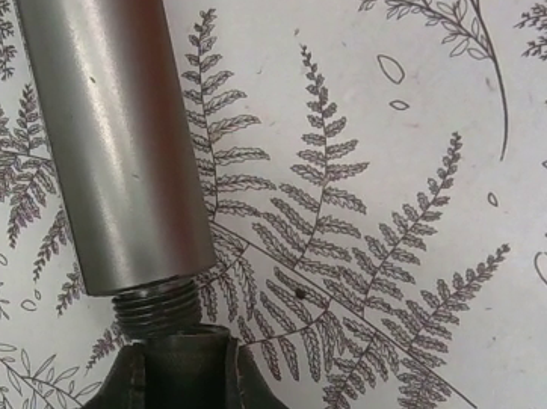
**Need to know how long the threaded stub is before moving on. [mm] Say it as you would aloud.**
nineteen millimetres

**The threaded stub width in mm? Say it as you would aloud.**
eleven millimetres

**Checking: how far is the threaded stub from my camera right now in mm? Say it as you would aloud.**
one hundred thirty-four millimetres

